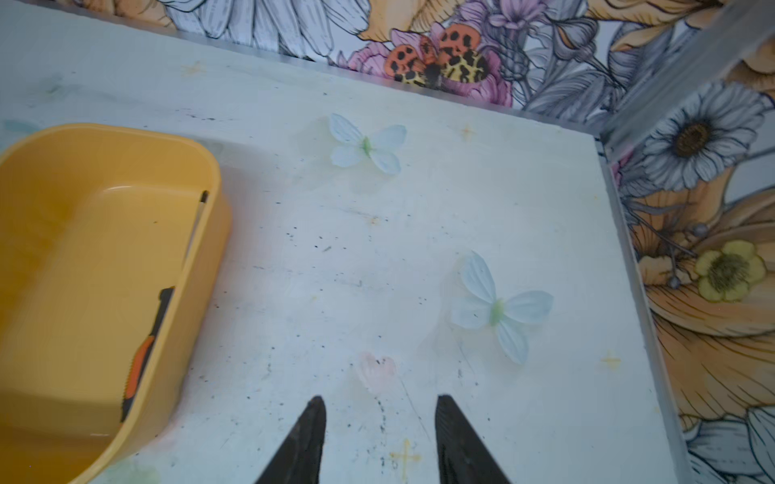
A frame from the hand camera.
(1) Report the distance the bin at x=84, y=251 lies ahead of the fingertips along the gripper's heading. A rough figure will do.
Solution: 0.17m
(2) can u tell if the bin is left or right of gripper
Solution: left
